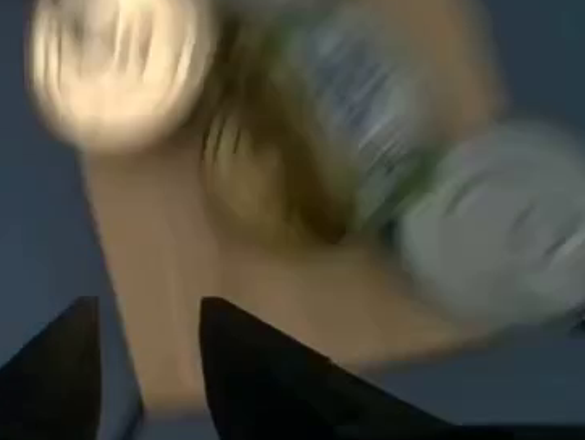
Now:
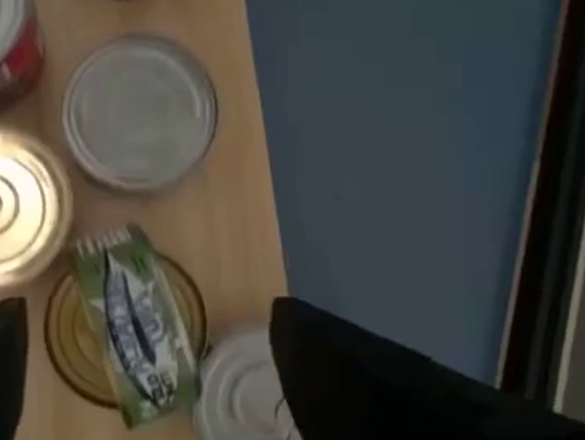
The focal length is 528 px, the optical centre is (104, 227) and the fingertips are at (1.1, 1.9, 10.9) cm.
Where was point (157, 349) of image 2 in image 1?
[390, 87]
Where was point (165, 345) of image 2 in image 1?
[395, 87]
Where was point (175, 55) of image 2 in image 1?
out of view
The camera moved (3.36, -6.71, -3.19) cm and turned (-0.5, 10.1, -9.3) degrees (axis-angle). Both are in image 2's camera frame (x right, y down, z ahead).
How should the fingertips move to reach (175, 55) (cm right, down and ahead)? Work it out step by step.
In image 1: out of view, so can't triangulate
Depth ≈ 27.0 cm
Right of the camera = (x - centre x) * depth / focal length = (175 - 104) * 27.0 / 528 = 3.6 cm
Down from the camera = (y - centre y) * depth / focal length = (55 - 227) * 27.0 / 528 = -8.8 cm
From the fingertips = (right, down, depth) - fingertips = (3.6, -8.8, 27.0) - (1.1, 1.9, 10.9) = (2.5, -10.7, 16.1) cm
If I closed now, would that point be between the fingertips? no
